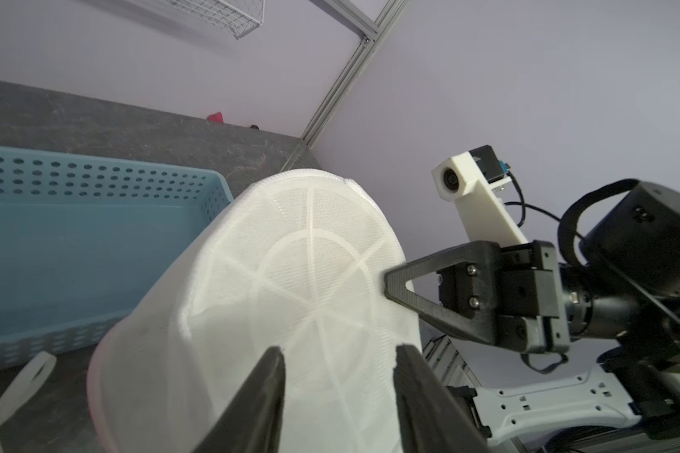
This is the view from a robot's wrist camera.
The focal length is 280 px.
The TCP must translate sideways to align with the bag at pixel (302, 284), by 19 millimeters to the left.
The forward offset of the bag at pixel (302, 284) from the gripper's fingertips along the gripper's pointing direction is 57 millimeters.
